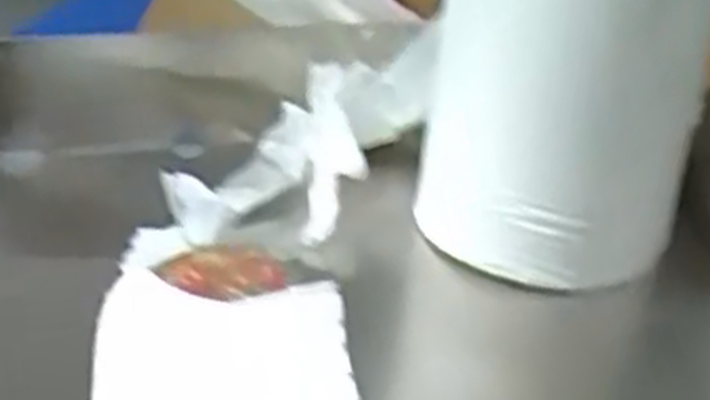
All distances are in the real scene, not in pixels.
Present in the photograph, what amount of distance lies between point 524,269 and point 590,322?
6.1 cm

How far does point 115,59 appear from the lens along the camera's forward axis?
982mm

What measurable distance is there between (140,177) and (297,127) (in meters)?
0.120

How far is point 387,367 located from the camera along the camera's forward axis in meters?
0.843

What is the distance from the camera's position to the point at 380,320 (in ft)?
2.761

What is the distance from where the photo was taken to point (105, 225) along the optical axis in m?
0.826

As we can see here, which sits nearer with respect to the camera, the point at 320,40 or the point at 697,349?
the point at 697,349

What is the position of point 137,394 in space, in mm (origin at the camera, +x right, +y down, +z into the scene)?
(-96, 86, 498)

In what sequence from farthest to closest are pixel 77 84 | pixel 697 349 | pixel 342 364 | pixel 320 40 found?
pixel 77 84 > pixel 320 40 > pixel 697 349 > pixel 342 364

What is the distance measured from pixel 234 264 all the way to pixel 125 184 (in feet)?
0.792

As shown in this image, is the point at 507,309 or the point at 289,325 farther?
the point at 507,309

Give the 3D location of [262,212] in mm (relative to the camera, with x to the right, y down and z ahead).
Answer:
(-67, 9, 824)

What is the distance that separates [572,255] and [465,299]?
88 mm

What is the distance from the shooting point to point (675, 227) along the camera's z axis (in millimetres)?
814

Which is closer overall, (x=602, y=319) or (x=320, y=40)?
(x=602, y=319)

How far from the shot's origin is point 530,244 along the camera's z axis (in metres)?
0.753

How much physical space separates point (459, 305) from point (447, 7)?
0.208m

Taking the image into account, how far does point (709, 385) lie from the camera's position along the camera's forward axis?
0.766 meters

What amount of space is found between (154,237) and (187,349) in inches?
10.99

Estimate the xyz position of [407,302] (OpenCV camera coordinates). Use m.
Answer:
(0.038, 0.074, 0.833)

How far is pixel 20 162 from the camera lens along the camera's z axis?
85.5 centimetres

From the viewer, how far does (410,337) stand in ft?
2.734

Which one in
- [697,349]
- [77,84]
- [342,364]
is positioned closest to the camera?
[342,364]
